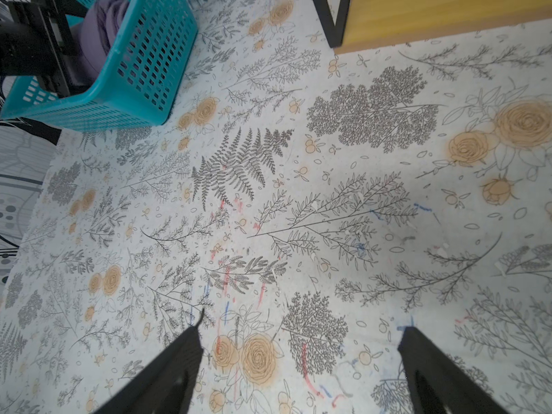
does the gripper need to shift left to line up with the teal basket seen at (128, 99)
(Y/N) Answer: Y
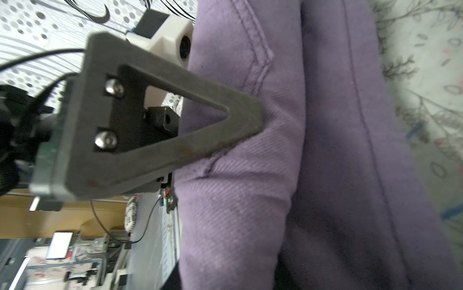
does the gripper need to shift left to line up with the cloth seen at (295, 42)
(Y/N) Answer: N
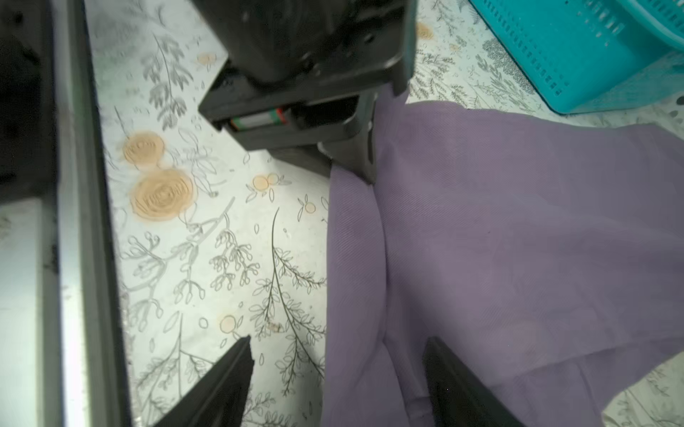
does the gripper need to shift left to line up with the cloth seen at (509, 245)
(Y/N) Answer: N
